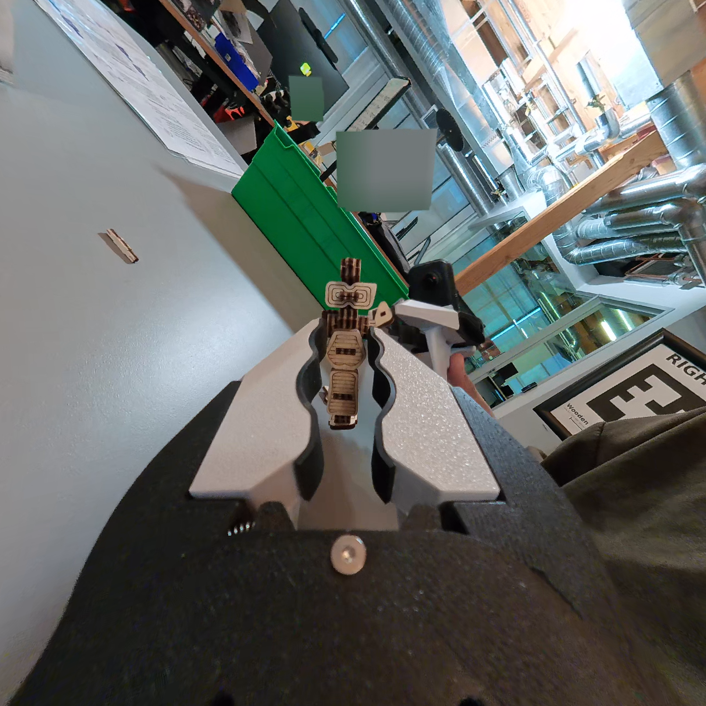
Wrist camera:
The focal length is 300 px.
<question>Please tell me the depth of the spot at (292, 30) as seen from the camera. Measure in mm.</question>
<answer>4610 millimetres</answer>
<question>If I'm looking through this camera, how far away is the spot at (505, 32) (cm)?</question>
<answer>350.4 centimetres</answer>
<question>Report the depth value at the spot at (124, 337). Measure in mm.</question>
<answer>140 millimetres</answer>
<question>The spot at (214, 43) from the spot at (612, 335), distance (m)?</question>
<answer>4.779 metres</answer>
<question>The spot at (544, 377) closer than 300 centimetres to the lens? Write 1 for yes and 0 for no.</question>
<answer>0</answer>
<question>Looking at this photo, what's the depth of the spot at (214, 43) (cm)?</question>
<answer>209.4 centimetres</answer>
